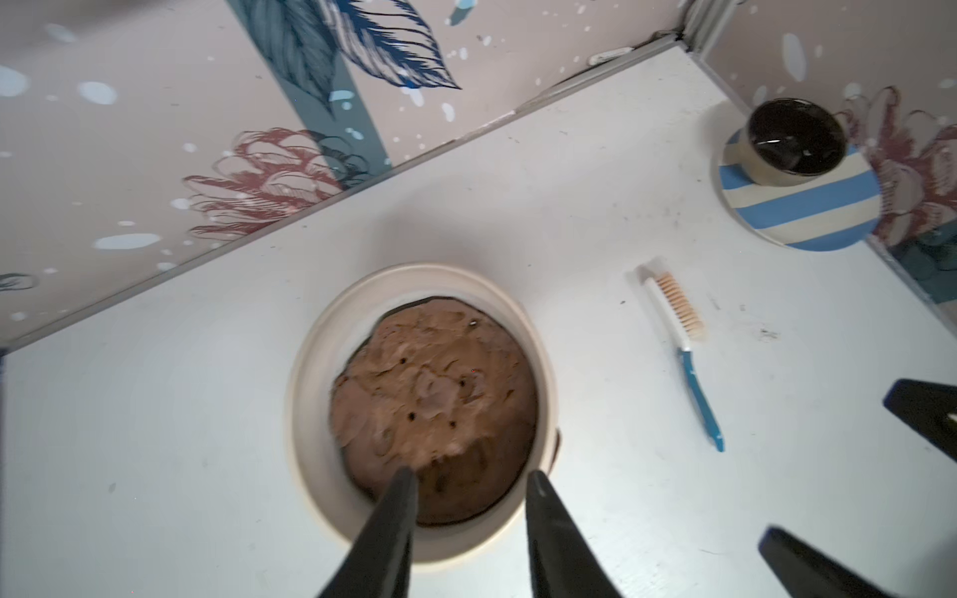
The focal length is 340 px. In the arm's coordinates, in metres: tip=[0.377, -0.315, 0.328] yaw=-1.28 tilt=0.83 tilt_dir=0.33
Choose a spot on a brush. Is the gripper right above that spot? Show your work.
Brush: at (686, 327)
Going straight down, the gripper lands at: (483, 445)
Offset right in the image: about 0.237 m
Offset up in the image: about 0.114 m
Image right, in the arm's axes = (cos(yaw), sin(yaw)) = (cos(-1.28), sin(-1.28)) = (0.287, -0.958)
Image up, in the arm's axes = (-sin(yaw), cos(yaw)) = (0.958, 0.287)
Move = offset right * image right + offset up * image up = 0.237 * (0.287, -0.958) + 0.114 * (0.958, 0.287) = (0.177, -0.194) m
New position = tip + move = (0.377, -0.315) + (0.177, -0.194) = (0.554, -0.509) m
Length of the move = sqrt(0.177^2 + (-0.194)^2) = 0.263 m
Lined up (within 0.02 m)? 0.263 >= 0.02, so no
